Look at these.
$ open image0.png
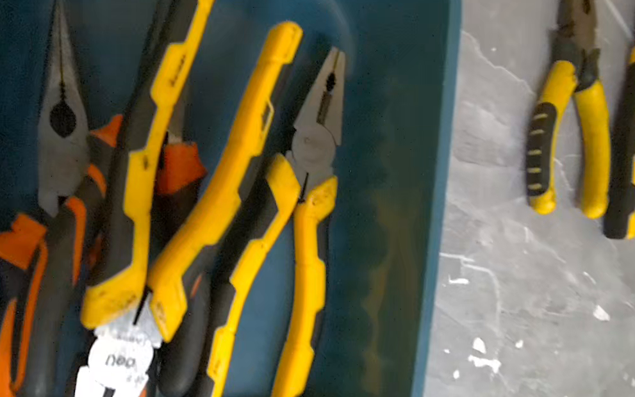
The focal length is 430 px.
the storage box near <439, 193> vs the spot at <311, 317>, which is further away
The spot at <311, 317>, by depth.
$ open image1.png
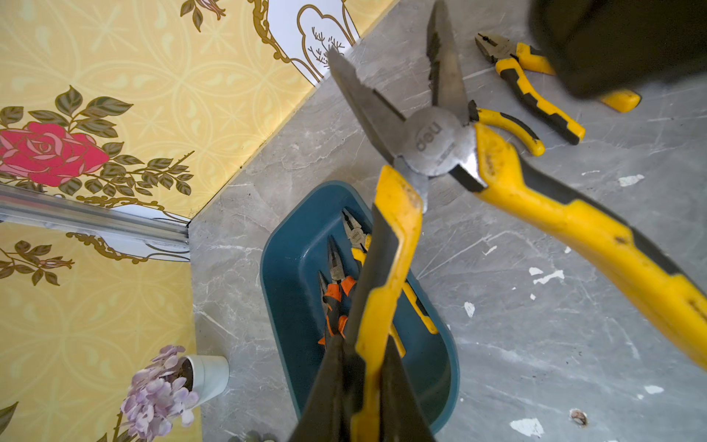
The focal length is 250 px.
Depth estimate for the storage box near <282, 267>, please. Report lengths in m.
It's about 0.338 m away.
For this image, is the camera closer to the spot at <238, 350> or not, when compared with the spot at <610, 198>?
No
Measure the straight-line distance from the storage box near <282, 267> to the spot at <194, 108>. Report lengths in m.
That's roughly 0.323 m.
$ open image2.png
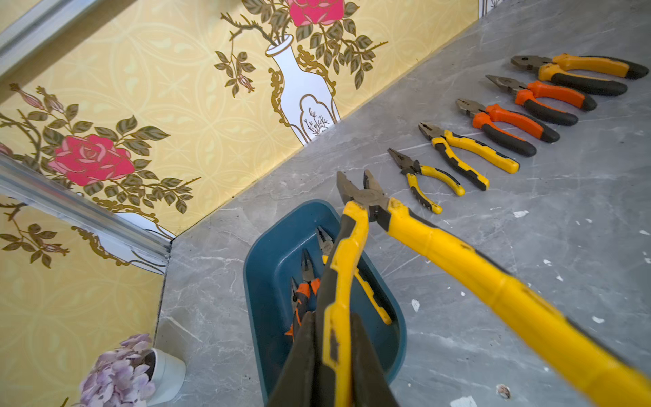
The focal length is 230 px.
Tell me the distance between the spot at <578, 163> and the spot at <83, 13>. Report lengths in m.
They're about 0.710 m apart.
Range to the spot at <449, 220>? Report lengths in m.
0.315 m or so.
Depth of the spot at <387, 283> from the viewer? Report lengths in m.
Around 0.305 m.
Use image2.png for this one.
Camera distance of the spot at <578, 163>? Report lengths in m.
Somewhere near 0.283 m.
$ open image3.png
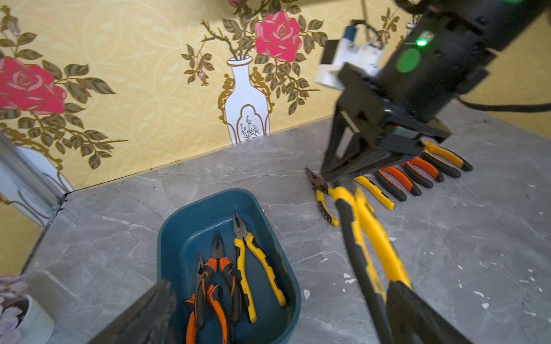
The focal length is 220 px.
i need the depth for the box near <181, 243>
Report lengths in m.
The depth is 0.392 m.
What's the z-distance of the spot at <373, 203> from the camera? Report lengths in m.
0.427 m or so.
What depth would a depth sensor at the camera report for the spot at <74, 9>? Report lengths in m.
Around 0.400 m.
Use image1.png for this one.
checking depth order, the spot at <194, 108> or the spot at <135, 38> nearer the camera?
Looks like the spot at <135, 38>.
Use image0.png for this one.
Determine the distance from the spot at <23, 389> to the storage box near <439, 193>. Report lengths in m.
I get 0.150 m.
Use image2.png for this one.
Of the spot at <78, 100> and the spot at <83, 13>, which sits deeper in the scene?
The spot at <78, 100> is deeper.
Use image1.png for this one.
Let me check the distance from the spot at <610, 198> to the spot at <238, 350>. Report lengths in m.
Approximately 0.491 m.
